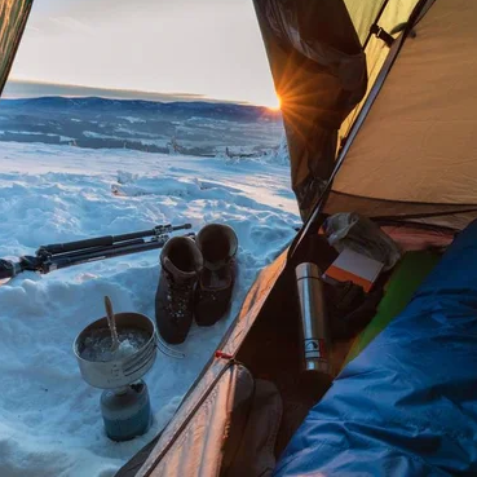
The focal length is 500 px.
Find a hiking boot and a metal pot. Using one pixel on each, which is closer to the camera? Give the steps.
Hiking boot: pixel (177, 288), depth ≈ 120.4 cm
Metal pot: pixel (118, 365), depth ≈ 86.1 cm
Compare the depths: 86.1 < 120.4
Answer: metal pot
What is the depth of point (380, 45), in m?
1.219
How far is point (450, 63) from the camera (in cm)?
117.5
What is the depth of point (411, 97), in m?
1.260
